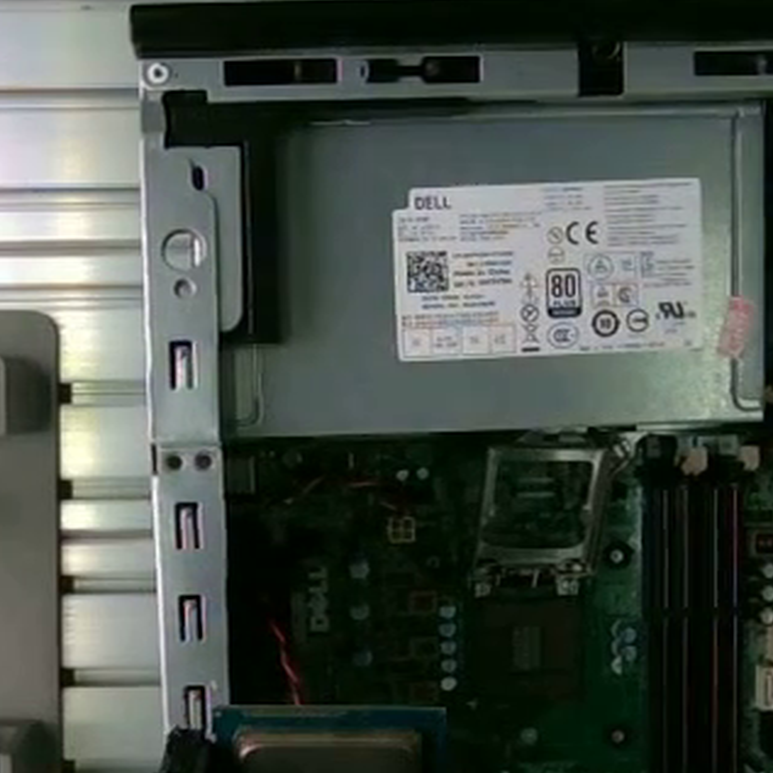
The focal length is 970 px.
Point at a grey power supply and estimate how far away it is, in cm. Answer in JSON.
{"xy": [515, 269], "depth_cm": 24.1}
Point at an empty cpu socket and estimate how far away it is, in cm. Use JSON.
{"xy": [547, 493], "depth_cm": 38.7}
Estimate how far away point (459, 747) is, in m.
0.15
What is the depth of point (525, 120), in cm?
23.8
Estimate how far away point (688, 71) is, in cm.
22.9
